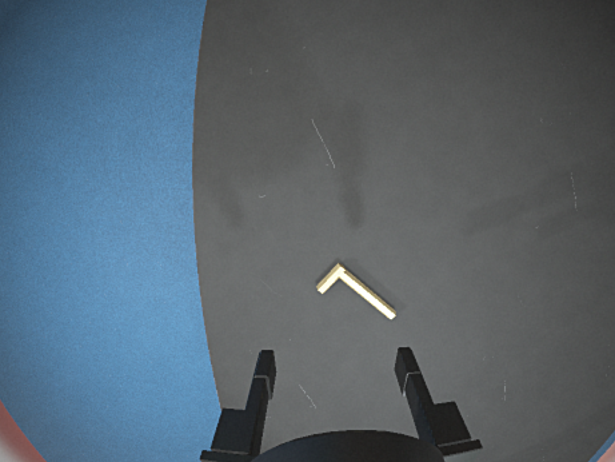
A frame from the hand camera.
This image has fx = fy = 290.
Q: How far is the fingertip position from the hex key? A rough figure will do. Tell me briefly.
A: Roughly 9 centimeters.
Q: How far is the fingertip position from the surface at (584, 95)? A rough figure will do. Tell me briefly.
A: Roughly 36 centimeters.
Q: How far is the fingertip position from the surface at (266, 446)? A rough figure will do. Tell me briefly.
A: Roughly 28 centimeters.
